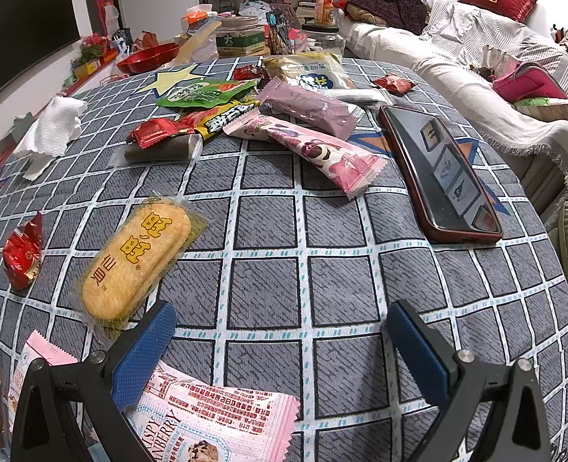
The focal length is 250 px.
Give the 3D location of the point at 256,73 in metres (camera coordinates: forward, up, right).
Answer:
(0.256, 0.187, -0.033)

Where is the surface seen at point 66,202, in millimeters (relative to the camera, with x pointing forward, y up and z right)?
(160, 25, -194)

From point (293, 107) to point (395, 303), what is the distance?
6.76 inches

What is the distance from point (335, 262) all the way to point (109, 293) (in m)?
0.122

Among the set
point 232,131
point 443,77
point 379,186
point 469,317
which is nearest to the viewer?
point 469,317

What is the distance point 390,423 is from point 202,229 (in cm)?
14.4

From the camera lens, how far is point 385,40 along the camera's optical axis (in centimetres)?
116.5

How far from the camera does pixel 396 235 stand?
140 mm

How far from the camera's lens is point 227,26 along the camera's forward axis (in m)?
0.327

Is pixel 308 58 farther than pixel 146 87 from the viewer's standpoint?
No

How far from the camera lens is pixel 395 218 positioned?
0.479 feet

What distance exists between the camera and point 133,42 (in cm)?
200.7

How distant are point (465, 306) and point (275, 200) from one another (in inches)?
5.27

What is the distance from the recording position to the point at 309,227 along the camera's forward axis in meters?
0.145

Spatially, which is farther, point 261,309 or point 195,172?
point 195,172

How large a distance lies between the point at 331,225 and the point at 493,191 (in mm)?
158

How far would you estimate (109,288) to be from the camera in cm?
10.6

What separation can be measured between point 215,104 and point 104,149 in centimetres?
12.7

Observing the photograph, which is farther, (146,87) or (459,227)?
(146,87)

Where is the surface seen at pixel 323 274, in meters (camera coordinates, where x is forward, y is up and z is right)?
(0.128, -0.022, 0.021)

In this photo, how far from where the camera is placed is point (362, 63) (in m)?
0.325

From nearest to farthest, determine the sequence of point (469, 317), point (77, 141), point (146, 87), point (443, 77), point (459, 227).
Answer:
point (469, 317)
point (459, 227)
point (77, 141)
point (146, 87)
point (443, 77)

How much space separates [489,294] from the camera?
4.53 inches
